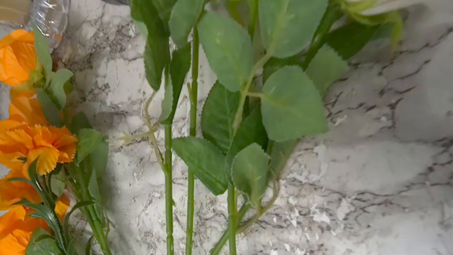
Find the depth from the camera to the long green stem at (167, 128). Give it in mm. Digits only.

201

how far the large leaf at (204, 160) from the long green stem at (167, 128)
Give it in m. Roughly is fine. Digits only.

0.04

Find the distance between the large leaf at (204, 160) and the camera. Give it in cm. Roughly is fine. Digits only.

19

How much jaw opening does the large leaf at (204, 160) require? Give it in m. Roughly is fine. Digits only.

0.02

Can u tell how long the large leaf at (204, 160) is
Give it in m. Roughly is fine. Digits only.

0.04

